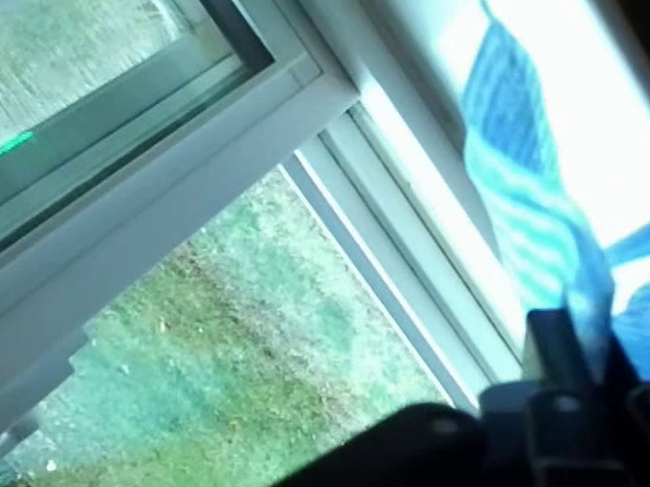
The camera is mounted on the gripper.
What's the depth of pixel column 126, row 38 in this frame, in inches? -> 15.6 inches
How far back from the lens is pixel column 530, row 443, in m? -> 0.112 meters
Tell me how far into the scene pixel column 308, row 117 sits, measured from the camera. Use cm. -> 37.0 centimeters
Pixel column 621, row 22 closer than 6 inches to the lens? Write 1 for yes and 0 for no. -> 0
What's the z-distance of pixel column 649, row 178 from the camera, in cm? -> 33.9 centimeters
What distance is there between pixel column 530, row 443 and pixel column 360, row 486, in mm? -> 24 millimeters
